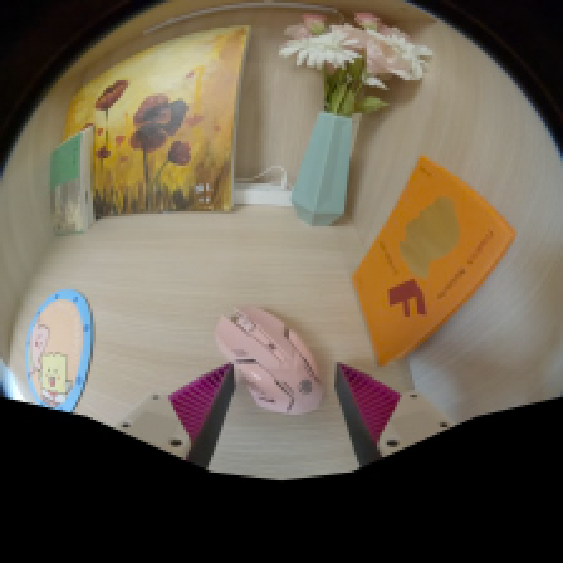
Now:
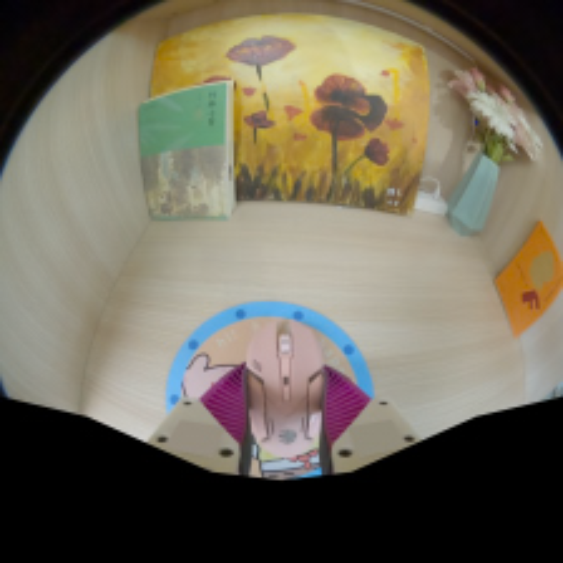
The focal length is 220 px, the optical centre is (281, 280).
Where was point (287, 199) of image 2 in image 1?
[121, 212]
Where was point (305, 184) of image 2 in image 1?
[130, 197]
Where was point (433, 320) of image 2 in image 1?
[174, 317]
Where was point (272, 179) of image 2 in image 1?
[111, 197]
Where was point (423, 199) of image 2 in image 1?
[261, 192]
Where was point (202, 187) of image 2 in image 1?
[72, 209]
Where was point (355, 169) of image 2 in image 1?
[162, 175]
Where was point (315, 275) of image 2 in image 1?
[99, 271]
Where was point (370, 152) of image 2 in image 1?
[173, 155]
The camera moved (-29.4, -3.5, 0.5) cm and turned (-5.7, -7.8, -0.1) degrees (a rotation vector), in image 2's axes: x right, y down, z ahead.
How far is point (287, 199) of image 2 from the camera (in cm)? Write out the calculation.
Same point in image 1: (121, 212)
Lens distortion: too large to triangulate
Estimated depth ≈ 37.3 cm
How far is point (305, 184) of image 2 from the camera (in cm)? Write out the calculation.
Same point in image 1: (130, 197)
Lens distortion: too large to triangulate
Estimated depth ≈ 35.0 cm
